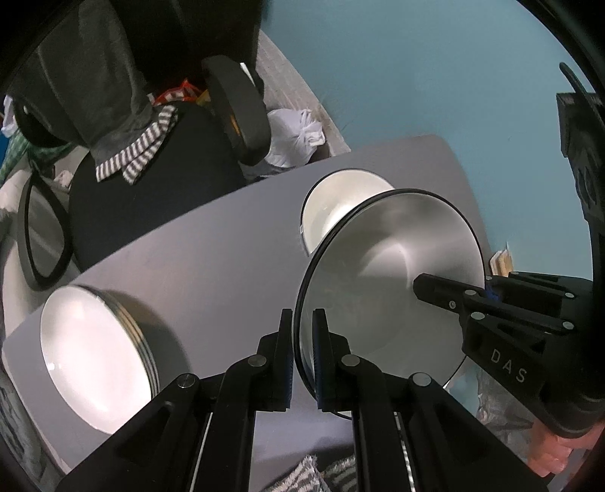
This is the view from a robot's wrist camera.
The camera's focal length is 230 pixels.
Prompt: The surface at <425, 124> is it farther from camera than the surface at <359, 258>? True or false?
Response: True

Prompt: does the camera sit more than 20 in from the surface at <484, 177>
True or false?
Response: False

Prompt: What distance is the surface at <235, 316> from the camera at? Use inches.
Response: About 8.5 in

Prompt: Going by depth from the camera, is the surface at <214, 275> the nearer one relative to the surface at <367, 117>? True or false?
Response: True

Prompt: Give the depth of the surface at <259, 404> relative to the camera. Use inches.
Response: About 2.5 in

